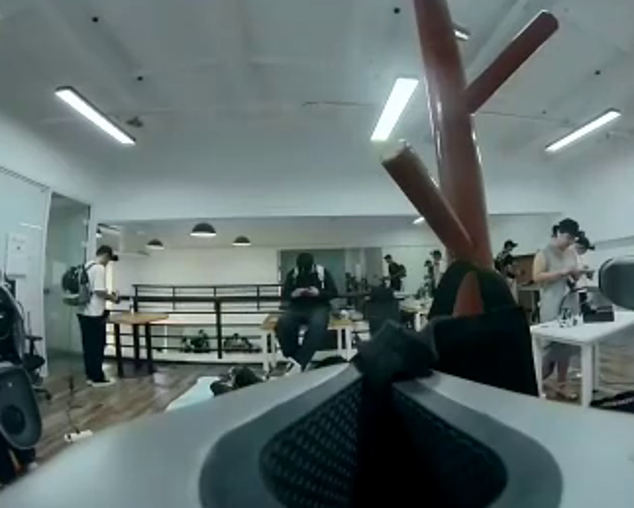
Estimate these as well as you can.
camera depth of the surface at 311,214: 4.13m.
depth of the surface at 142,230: 5.56m.
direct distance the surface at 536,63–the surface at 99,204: 6.02m.
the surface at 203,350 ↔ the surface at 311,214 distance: 2.63m.
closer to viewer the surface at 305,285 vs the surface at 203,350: The surface at 305,285.
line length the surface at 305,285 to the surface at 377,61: 2.56m.
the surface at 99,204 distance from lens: 4.01m.
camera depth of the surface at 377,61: 2.77m.
